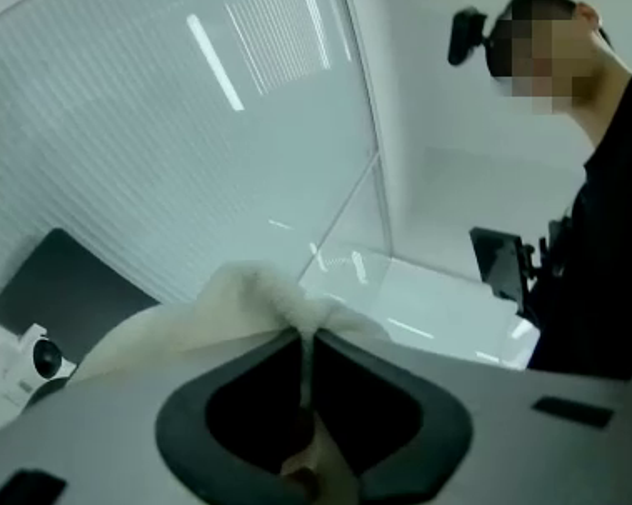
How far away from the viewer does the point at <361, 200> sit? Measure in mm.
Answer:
1520
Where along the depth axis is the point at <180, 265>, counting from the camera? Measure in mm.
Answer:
659
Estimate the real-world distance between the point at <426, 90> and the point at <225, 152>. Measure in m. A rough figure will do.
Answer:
1.17
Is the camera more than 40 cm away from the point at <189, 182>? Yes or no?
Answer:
yes
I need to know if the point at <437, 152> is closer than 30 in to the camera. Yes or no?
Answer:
no
